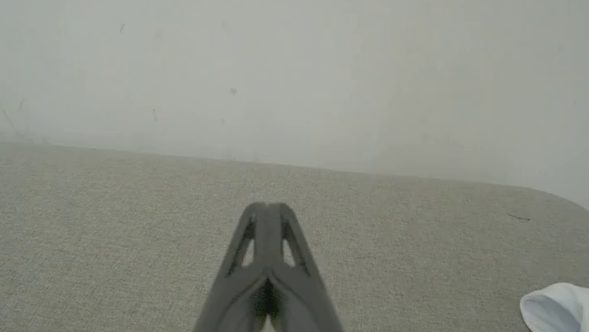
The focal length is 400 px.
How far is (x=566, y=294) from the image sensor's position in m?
0.276

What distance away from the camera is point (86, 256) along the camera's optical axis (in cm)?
30.8

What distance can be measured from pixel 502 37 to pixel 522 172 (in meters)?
0.213

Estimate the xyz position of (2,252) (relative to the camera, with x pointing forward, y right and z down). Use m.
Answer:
(0.306, -0.235, 0.070)

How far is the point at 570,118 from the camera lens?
1.860ft

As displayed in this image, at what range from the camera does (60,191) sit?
385 mm

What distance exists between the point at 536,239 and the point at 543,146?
10.01 inches

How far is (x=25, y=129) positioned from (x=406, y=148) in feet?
2.084

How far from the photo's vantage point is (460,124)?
1.916 feet

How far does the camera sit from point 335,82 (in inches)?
22.35

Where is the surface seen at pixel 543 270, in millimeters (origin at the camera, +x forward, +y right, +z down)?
(351, 210, 89)

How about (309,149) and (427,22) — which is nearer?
(427,22)

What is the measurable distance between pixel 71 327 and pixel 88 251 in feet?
0.241

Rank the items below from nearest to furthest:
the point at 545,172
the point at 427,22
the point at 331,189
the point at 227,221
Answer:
the point at 227,221
the point at 331,189
the point at 427,22
the point at 545,172

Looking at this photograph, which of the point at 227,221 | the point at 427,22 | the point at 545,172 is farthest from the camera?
the point at 545,172

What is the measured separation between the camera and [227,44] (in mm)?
552

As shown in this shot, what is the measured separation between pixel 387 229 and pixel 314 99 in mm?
265

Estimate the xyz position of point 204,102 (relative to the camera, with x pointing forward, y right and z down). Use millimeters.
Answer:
(602, -138, -96)

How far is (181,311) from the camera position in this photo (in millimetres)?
270

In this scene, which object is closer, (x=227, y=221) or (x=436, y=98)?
(x=227, y=221)

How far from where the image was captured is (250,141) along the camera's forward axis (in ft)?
2.069

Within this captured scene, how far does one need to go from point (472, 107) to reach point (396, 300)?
14.55 inches

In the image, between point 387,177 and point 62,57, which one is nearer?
point 387,177
